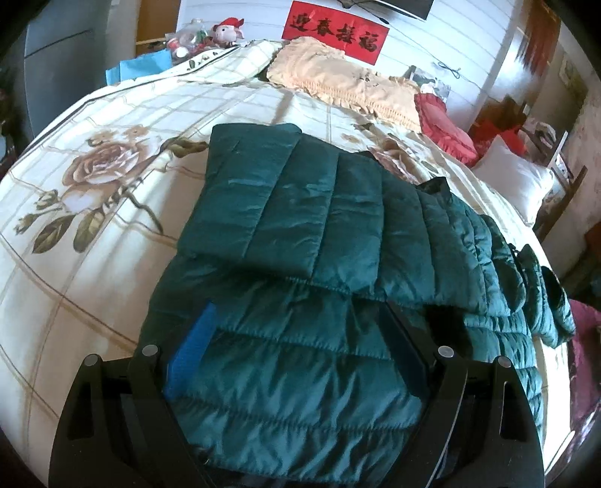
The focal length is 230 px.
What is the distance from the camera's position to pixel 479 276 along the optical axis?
189 mm

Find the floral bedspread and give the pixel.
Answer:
[94, 169]

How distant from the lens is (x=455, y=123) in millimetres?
932

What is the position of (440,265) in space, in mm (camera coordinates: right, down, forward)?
(121, 17, 170)

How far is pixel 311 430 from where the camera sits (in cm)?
9.7

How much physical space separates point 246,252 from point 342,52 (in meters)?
1.169

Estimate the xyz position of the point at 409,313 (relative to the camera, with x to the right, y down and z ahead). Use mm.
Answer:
(86, 52, 158)

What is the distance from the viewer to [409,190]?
223 millimetres

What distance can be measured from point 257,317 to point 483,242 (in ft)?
0.921

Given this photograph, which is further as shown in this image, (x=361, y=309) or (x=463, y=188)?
(x=463, y=188)

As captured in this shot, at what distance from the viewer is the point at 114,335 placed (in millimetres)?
120

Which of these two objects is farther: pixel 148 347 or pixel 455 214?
pixel 455 214

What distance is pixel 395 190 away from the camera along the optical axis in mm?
212

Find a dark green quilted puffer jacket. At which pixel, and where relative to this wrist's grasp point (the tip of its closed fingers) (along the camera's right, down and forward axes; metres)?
(319, 225), offset (0.017, -0.049, 0.037)

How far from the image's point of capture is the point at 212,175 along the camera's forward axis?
0.175 m

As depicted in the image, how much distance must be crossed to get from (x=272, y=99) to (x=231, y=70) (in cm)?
37.7

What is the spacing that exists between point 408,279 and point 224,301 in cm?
13.0

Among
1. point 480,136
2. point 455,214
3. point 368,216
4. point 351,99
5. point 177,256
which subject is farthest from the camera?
point 480,136

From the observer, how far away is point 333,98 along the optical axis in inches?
29.16
